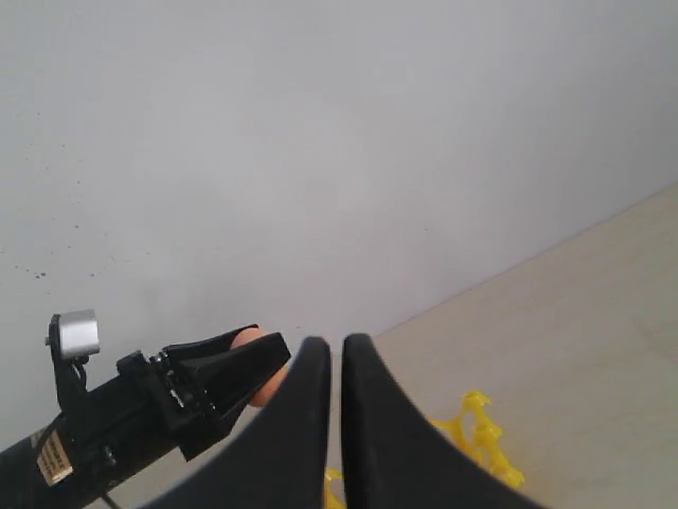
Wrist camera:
Query: Compared to point x=537, y=434, how much farther from the lens is point x=344, y=41?
[A] 345 mm [B] 181 mm
Result: B
Query: What's the z-distance of point x=522, y=111 from the camera?
[A] 610 mm [B] 1263 mm
Result: A
Query: Depth of point x=104, y=341 from the viewer?
[A] 496 mm [B] 781 mm
Result: B
Query: distance from camera to point x=141, y=268?
[A] 414 mm [B] 133 mm [C] 234 mm [D] 731 mm
Result: D
Query: Work out how far point x=112, y=258 is from the camera's viewpoint.
[A] 729 mm [B] 1385 mm
Result: A
